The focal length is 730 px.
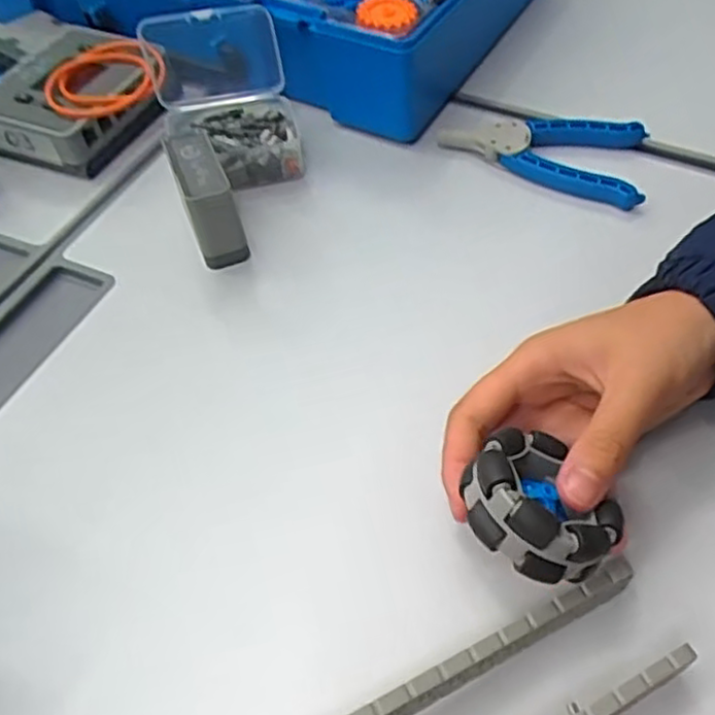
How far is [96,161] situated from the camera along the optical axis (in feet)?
1.535

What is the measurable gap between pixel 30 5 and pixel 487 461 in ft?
1.621

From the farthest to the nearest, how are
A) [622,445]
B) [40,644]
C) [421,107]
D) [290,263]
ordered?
[421,107]
[290,263]
[40,644]
[622,445]

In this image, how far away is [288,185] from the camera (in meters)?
0.458

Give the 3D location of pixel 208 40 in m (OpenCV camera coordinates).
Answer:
(-0.087, -0.193, 0.470)

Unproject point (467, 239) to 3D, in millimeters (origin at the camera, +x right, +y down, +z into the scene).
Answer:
(68, -71, 440)

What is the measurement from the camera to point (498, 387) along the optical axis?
304 mm

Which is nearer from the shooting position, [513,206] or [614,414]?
[614,414]

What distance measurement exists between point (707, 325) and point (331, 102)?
0.991ft

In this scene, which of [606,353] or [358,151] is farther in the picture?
[358,151]

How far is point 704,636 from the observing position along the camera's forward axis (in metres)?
0.275

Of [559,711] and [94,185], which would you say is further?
[94,185]

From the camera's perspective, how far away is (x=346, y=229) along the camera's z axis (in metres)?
0.441

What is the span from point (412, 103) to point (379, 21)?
6.0cm

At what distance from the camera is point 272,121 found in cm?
46.6

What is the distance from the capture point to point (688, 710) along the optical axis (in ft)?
0.856

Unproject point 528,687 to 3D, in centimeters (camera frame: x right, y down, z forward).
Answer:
(6.7, 12.9, 27.6)

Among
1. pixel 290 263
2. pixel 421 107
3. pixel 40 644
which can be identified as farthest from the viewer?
pixel 421 107

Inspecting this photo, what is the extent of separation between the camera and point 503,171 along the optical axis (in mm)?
447

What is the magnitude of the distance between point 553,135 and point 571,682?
32.5cm

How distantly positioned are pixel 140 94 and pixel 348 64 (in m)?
0.127

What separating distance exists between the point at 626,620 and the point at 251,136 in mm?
337

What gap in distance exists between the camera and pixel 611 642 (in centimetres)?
28.1
